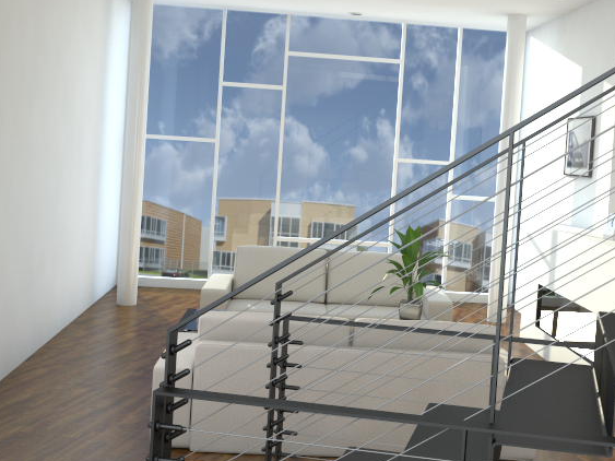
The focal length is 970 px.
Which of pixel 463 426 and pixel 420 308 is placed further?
pixel 420 308

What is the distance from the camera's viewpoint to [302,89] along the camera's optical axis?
329 inches

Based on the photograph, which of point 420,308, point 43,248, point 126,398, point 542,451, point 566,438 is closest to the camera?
point 566,438

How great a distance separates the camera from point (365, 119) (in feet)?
27.6

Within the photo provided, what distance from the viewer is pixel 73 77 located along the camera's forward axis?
244 inches

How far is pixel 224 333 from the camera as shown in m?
4.07

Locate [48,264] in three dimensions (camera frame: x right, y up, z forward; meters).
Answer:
(-1.53, -0.20, 5.89)

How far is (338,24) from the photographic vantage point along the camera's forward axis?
8330 millimetres

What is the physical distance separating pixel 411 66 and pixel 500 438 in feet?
21.6

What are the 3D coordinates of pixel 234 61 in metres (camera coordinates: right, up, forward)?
(-0.63, 1.45, 8.33)

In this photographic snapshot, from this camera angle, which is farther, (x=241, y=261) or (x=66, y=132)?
(x=241, y=261)

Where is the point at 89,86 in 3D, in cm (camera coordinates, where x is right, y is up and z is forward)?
(-149, 98, 670)

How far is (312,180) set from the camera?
27.7 ft

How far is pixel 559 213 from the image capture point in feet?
23.2

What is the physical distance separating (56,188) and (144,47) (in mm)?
1751

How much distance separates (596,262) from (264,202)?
3.73 metres

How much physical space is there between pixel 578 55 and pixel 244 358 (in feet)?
13.1

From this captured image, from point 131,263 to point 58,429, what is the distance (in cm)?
321

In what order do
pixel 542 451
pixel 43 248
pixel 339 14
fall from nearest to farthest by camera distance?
pixel 542 451 < pixel 43 248 < pixel 339 14

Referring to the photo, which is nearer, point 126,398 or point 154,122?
point 126,398

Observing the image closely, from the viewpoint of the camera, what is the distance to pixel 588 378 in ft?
8.89

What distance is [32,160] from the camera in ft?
17.5

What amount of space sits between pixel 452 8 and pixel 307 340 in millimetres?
4000
